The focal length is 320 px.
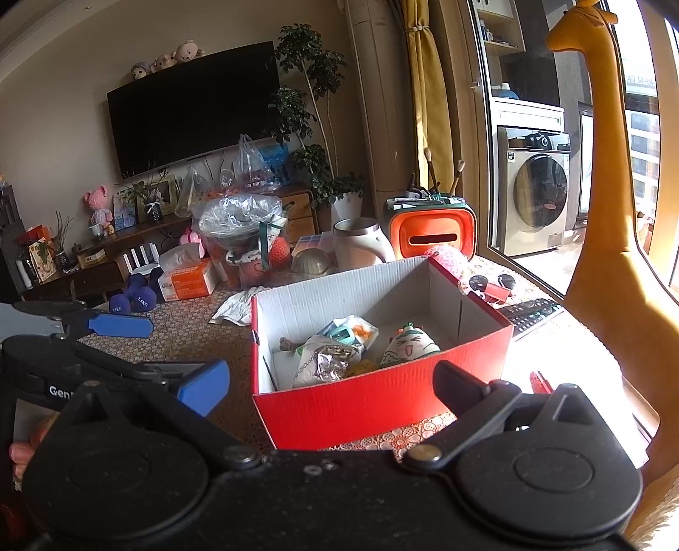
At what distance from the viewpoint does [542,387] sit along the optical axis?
1.071 ft

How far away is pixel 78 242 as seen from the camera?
186.5cm

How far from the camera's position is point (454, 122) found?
1.40 metres

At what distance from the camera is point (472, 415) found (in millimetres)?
69

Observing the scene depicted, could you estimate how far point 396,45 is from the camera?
4.361 ft

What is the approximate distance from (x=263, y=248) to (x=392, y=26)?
5.189 feet

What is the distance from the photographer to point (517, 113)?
1380mm

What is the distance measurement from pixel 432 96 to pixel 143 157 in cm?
180.2

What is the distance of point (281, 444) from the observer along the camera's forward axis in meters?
0.30

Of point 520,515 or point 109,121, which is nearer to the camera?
point 520,515

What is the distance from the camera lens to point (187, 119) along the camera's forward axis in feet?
5.35

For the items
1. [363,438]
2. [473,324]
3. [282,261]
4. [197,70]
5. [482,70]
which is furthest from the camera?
[197,70]

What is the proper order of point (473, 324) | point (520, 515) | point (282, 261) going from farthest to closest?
point (282, 261)
point (473, 324)
point (520, 515)

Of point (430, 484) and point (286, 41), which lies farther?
point (286, 41)

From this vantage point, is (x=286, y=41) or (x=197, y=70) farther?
(x=197, y=70)

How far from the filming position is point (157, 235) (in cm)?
193.4

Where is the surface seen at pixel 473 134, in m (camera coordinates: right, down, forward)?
(0.732, -0.812, 1.400)

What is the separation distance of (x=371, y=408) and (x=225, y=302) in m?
0.45

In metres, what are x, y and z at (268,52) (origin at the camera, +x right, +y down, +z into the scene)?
(-0.401, -1.465, 1.525)

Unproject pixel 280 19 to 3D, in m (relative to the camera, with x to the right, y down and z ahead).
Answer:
(-0.340, -1.731, 1.454)

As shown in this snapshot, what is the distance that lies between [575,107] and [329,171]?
183.1cm

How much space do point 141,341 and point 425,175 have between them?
1456mm

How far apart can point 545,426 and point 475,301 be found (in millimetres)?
328
